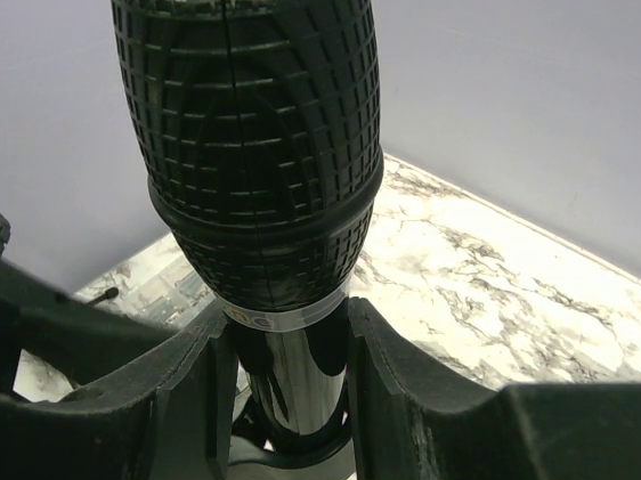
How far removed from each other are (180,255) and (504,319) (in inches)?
19.02

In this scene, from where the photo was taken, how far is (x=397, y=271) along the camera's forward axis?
623 mm

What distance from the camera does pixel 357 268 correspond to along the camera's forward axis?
641 mm

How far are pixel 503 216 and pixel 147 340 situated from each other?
58.2 centimetres

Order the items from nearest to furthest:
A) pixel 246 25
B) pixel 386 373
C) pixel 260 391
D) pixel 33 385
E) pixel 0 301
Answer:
pixel 246 25 → pixel 386 373 → pixel 260 391 → pixel 0 301 → pixel 33 385

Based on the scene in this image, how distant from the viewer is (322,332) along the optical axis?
113 mm

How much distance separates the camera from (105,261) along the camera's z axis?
2.500ft

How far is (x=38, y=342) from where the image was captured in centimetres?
19.0

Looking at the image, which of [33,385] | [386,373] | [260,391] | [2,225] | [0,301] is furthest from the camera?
[33,385]

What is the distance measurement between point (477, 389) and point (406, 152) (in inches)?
29.20

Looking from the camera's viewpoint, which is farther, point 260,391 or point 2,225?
point 2,225

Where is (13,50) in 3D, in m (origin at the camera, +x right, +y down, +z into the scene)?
(-0.385, -0.237, 0.551)

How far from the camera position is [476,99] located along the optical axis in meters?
0.60

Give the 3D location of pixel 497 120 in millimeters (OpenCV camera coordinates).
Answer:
(233, -157, 593)

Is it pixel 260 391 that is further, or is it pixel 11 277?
pixel 11 277

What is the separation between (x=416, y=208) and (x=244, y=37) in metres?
0.66

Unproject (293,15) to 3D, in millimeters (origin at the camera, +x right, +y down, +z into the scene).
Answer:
(-4, -31, 62)

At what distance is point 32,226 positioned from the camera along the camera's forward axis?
0.66 meters

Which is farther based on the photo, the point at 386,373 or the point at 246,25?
the point at 386,373

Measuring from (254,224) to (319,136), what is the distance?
0.02 metres

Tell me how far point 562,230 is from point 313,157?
634 millimetres

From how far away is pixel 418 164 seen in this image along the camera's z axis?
0.78 metres

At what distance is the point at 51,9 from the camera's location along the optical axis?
557mm
